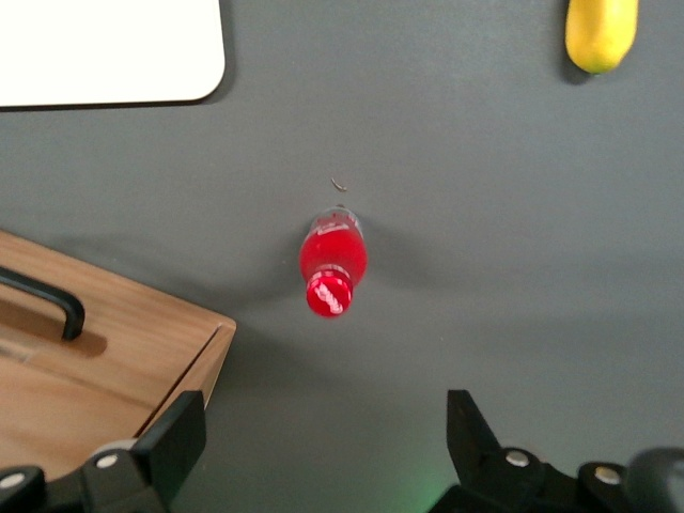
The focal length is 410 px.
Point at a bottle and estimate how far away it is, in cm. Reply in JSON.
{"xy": [333, 257], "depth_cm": 27.9}
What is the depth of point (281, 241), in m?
0.420
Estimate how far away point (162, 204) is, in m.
0.407
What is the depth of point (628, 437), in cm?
50.0
